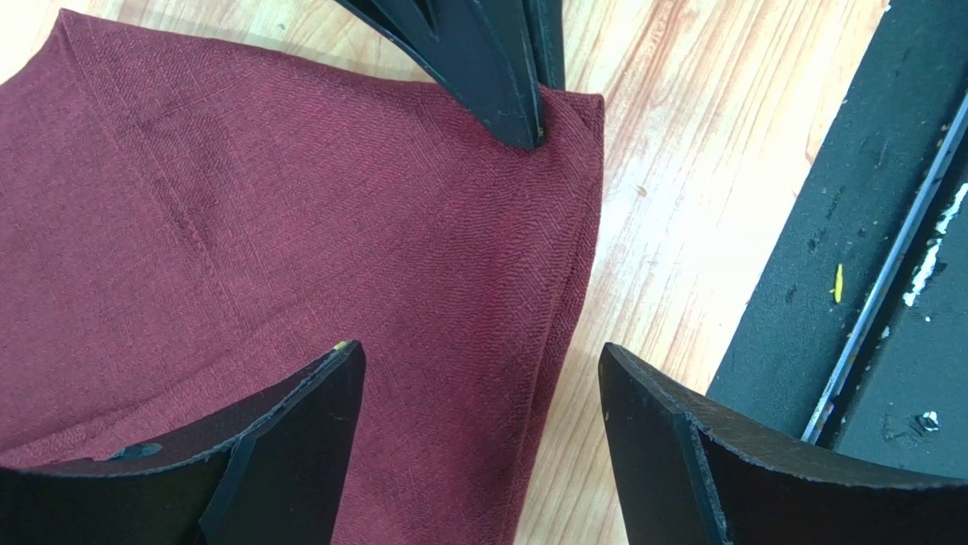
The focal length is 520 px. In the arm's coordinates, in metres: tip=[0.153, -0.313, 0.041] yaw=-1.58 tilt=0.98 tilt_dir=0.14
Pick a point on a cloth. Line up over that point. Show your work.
Cloth: at (243, 205)
Going straight down, the gripper lands at: (497, 357)
Offset right in the picture: about -0.102 m
Offset up in the picture: about 0.056 m
Picture right, in the arm's axes = (cos(yaw), sin(yaw)) = (cos(-1.58), sin(-1.58)) = (-0.009, -1.000)
Picture up, in the arm's axes = (-sin(yaw), cos(yaw)) = (1.000, -0.009)
Move = offset right * picture right + offset up * picture up = -0.102 * (-0.009, -1.000) + 0.056 * (1.000, -0.009) = (0.057, 0.101) m
New position = tip + move = (0.153, -0.313) + (0.057, 0.101) = (0.210, -0.212) m
Length of the move = sqrt(0.057^2 + 0.101^2) = 0.116 m
Lined up before the move (within 0.02 m)? 0.116 >= 0.02, so no
